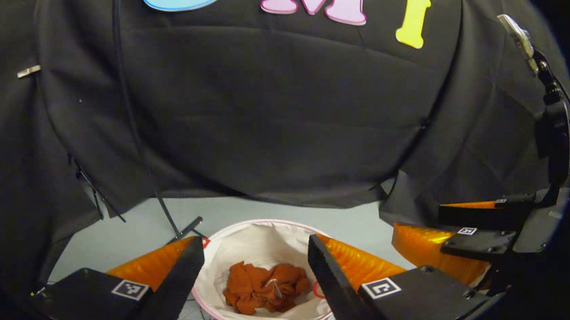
1. is the point at column 163, row 55 nearer to camera compared to the point at column 374, row 85
yes
2. How much distance separates the camera from the point at column 153, row 73, in cm? No need to be exact. Leave out the unit.
55
3. How much distance separates the camera from the point at column 150, row 288, in cm? No need to be exact. Leave out the unit.
7
